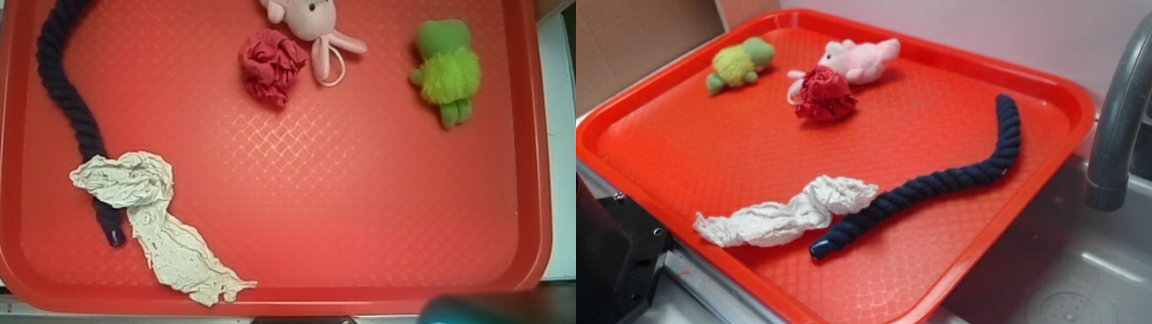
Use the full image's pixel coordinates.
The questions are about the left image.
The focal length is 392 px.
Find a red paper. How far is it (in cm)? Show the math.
Position in the image: (272, 69)
Opposite edges: (253, 95), (284, 36)
Size in pixels = √((284 − 253)² + (95 − 36)²) = 67 px
Physical size ≈ 4.7 cm
Distance from the camera = focal length × physical size ÷ size in pixels = 392 × 4.7 ÷ 67 = 27.5 cm
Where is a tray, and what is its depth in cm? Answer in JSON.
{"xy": [386, 222], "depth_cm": 28.8}
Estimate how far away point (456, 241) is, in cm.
28.8
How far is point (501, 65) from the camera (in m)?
0.298
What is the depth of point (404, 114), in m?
0.294
